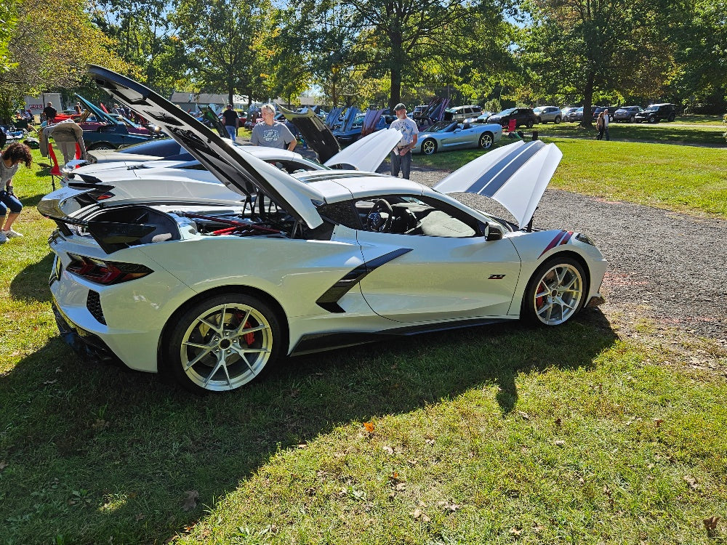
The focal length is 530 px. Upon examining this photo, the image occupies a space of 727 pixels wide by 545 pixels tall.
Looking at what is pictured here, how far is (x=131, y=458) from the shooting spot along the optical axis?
3041 millimetres

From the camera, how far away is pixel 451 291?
429 centimetres

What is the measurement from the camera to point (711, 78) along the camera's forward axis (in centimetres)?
2456

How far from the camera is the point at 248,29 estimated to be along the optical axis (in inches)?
2046

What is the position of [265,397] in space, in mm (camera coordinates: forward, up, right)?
(3652, -859, -670)

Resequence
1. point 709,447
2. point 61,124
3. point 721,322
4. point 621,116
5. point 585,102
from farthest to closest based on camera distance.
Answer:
1. point 621,116
2. point 585,102
3. point 61,124
4. point 721,322
5. point 709,447

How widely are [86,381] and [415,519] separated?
2.55 meters

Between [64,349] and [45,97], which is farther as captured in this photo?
[45,97]

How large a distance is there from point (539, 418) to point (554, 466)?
49 cm

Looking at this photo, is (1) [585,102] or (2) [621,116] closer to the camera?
(1) [585,102]

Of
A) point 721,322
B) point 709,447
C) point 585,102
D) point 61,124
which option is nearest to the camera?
point 709,447

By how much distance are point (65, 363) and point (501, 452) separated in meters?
3.22

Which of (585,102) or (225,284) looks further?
(585,102)

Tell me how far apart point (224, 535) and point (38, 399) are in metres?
1.89

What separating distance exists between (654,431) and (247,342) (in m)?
2.71

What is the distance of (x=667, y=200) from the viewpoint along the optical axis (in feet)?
36.3

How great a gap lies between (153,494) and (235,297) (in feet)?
4.09

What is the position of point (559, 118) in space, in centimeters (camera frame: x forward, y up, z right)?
(4497, 1303, 1653)

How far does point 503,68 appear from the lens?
27.9m

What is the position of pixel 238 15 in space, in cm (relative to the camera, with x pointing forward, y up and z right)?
(5238, 2525, -1225)

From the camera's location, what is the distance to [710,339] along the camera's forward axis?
465 cm

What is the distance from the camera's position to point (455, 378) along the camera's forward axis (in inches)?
156

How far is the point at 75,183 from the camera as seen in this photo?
6195mm
